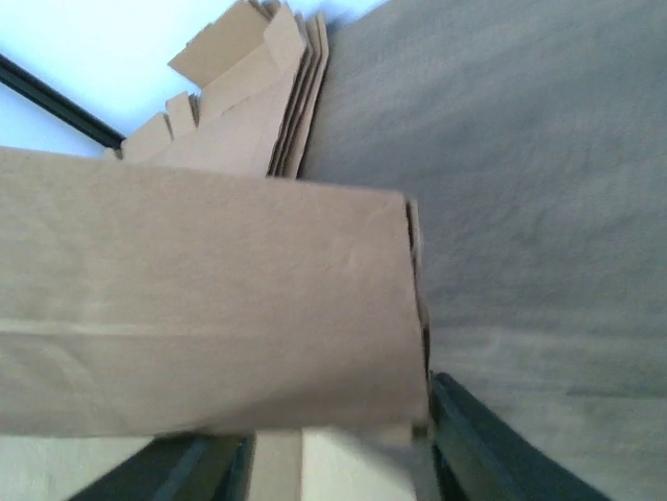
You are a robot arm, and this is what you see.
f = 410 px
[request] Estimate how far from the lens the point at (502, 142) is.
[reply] That's 0.251 metres.
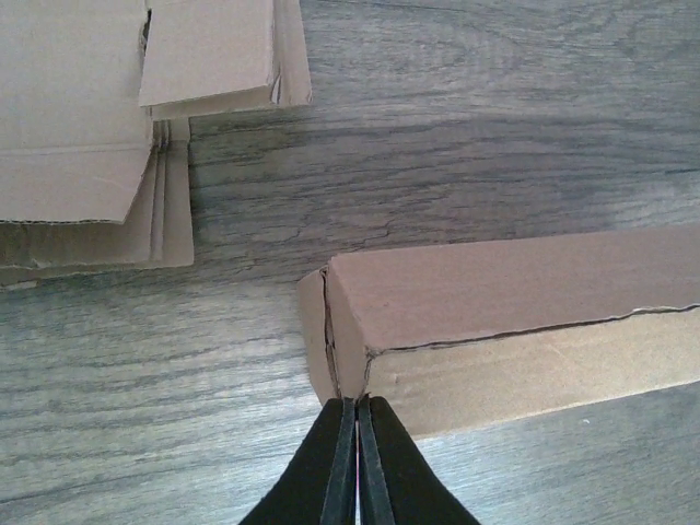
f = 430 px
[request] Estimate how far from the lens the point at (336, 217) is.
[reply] That's 0.214 metres.
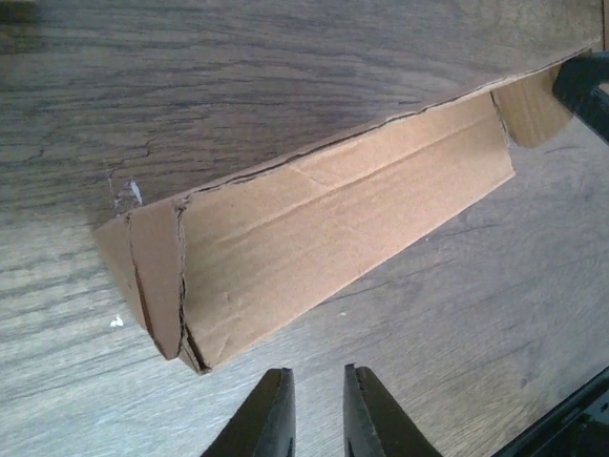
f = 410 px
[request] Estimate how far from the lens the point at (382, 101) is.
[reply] That's 0.287 metres.
